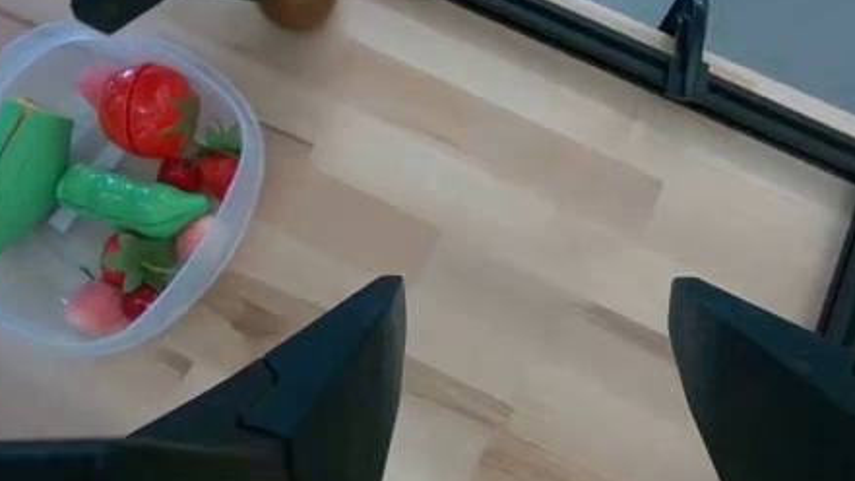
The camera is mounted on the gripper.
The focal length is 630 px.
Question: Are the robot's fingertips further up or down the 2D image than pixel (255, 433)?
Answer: Up.

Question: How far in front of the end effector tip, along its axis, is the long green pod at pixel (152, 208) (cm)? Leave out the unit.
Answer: 21.8

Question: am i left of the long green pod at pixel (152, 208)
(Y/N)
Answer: N.

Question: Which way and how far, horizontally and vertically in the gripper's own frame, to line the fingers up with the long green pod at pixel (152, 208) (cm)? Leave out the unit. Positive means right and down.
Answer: -19.6, 6.8

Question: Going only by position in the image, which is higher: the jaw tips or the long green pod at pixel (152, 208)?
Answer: The long green pod at pixel (152, 208).

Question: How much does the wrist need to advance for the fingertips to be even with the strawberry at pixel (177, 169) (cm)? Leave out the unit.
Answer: 24.7

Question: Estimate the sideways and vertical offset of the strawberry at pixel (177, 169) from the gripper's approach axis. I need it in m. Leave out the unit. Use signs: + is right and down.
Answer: -0.194, 0.055

